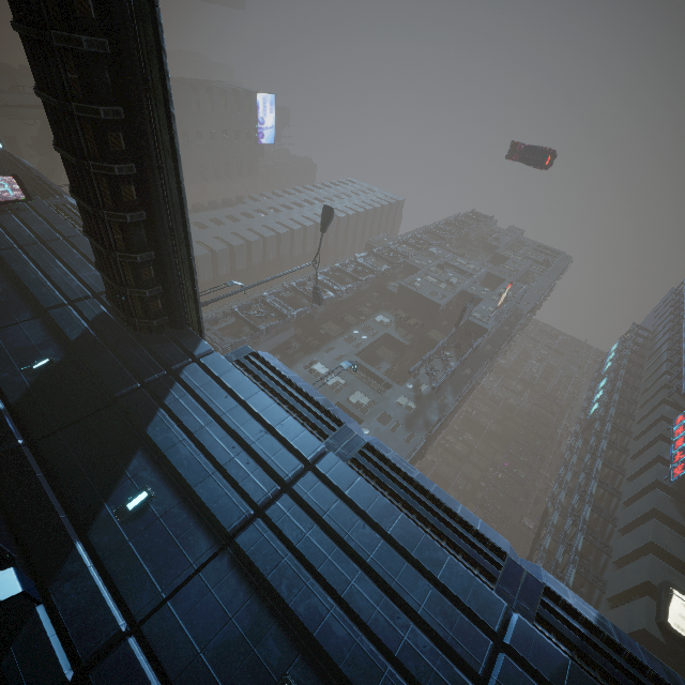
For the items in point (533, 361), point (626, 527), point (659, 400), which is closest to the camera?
point (626, 527)

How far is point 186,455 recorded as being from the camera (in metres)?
9.84

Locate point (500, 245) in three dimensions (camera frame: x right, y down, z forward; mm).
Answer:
(28866, -17711, 62625)

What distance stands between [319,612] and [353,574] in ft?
3.59

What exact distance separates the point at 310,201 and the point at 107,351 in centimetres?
6426

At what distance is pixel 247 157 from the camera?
78938 mm

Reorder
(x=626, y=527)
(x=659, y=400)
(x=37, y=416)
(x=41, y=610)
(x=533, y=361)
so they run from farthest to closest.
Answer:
(x=533, y=361) > (x=659, y=400) > (x=626, y=527) > (x=37, y=416) > (x=41, y=610)

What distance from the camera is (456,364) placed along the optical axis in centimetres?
3341

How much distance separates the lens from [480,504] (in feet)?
165

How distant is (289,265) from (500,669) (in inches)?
2428

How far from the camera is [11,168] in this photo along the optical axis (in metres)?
24.8

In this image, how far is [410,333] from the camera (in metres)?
40.4

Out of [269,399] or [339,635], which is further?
[269,399]

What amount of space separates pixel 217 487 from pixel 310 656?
434 cm

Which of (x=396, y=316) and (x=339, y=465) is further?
(x=396, y=316)

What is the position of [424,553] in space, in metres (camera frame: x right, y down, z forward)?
(2.10, 5.41, 8.77)

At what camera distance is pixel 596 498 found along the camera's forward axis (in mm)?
33750

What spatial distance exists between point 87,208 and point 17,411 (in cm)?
649

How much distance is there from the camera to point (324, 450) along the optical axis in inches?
422

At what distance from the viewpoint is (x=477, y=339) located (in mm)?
37156

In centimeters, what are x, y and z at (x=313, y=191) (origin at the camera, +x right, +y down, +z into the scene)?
(-653, -3358, 7594)

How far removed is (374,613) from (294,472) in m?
3.84

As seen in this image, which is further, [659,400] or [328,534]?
[659,400]
